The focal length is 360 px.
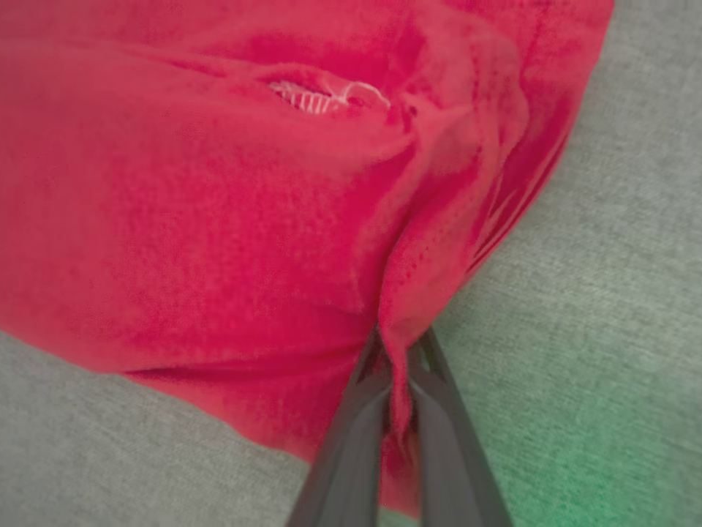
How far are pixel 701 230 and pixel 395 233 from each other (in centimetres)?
7.9

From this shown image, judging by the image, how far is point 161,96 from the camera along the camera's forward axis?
110 mm

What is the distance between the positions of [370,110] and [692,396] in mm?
110

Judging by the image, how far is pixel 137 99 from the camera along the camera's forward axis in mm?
112

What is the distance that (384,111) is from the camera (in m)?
0.095

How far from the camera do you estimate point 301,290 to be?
0.321ft

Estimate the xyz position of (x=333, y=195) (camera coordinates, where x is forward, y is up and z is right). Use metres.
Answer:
(0.096, 0.018, -0.004)

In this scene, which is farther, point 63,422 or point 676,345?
point 63,422

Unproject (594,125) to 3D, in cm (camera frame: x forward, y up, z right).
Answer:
(9.1, 3.8, 6.7)

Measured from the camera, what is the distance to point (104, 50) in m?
0.122

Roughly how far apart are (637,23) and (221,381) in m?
0.157

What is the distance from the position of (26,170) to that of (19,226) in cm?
1.8

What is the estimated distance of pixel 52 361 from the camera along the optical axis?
0.423 ft

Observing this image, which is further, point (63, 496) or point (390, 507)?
point (63, 496)

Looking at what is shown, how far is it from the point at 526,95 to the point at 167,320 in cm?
11.6

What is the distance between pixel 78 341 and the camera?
11.9 centimetres

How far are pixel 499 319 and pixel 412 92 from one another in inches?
2.49

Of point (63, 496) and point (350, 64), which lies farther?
point (63, 496)

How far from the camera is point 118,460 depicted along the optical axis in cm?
12.0

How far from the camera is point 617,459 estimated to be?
8.1 cm

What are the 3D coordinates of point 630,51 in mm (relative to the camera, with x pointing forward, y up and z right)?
(92, 61, 80)
